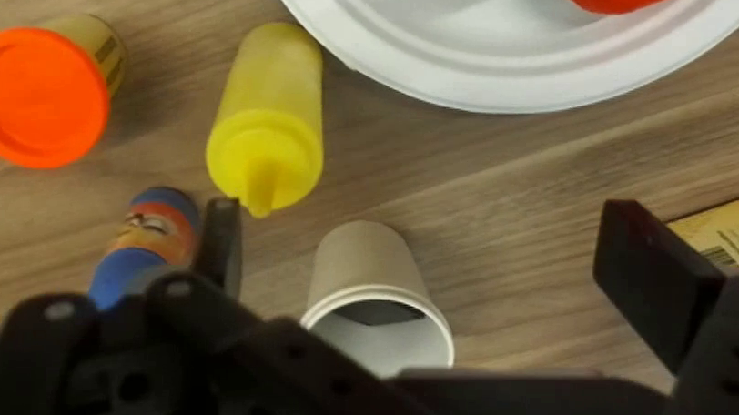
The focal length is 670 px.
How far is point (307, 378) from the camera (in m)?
0.086
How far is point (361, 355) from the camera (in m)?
0.296
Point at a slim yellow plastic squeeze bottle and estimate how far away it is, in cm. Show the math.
Location: (267, 155)
Edges: (216, 120), (321, 120)
Span in the image = 321 - 216 = 105 px
Physical span: about 3.3 cm
Distance from the camera = focal length * physical span / span in the image = 670 * 3.3 / 105 = 21.1 cm
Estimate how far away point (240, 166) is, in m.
0.194
